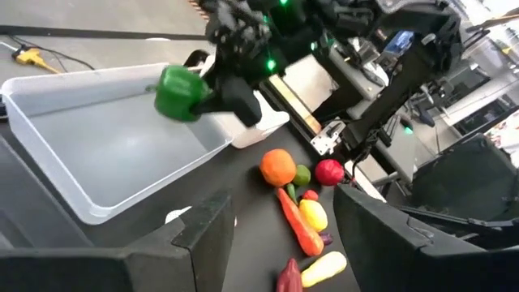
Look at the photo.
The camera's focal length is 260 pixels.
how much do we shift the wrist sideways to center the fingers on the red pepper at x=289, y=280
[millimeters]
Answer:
Right: 32 millimeters.
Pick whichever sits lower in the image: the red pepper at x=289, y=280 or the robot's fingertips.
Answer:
The red pepper at x=289, y=280.
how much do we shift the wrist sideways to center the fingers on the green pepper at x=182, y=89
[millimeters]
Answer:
Left: 122 millimeters.
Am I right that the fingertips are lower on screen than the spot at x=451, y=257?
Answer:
No.
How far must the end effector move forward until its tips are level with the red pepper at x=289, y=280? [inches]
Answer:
About 8.6 inches.
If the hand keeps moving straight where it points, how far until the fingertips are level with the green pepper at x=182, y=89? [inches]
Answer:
About 11.0 inches.
